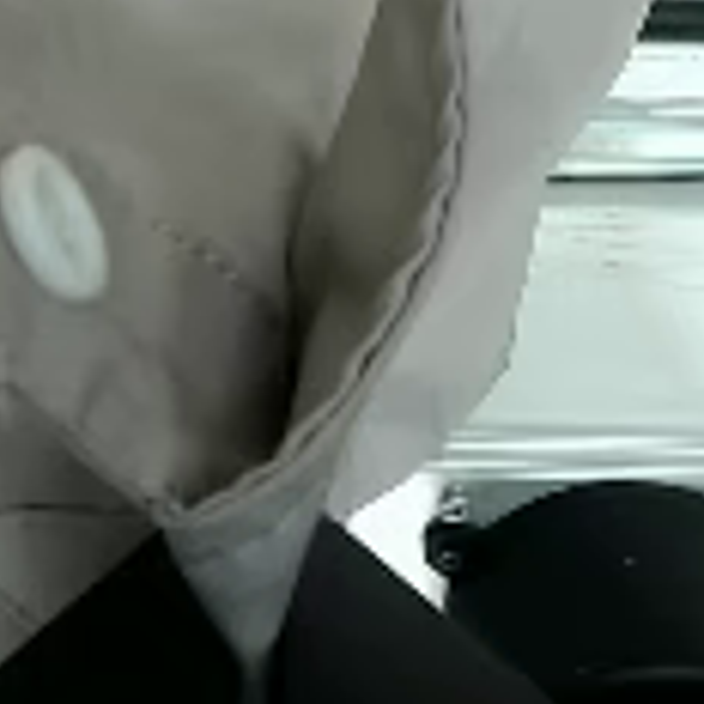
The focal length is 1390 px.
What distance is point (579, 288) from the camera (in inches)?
15.40

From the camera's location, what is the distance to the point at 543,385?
0.41 metres

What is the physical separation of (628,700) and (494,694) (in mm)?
277

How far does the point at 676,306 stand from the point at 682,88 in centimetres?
6.5

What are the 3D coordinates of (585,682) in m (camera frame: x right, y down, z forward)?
(0.061, 0.087, 0.370)

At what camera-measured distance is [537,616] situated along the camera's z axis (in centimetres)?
39.9

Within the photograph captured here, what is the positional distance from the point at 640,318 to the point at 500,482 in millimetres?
67

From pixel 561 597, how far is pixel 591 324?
0.08 meters

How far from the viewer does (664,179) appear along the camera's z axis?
373mm

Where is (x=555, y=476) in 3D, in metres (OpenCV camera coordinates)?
(0.061, 0.038, 0.424)

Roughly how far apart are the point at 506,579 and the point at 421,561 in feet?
0.11

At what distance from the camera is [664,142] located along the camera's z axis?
1.206 feet

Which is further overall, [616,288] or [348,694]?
[616,288]

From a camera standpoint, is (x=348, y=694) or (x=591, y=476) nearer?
(x=348, y=694)

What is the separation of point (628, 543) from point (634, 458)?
26 mm

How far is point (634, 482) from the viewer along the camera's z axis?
424mm

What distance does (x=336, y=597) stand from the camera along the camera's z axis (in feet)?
0.41

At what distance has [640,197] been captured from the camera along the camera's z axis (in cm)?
37.6

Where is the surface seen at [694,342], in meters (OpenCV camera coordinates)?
(0.096, -0.003, 0.400)

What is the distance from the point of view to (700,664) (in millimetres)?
372
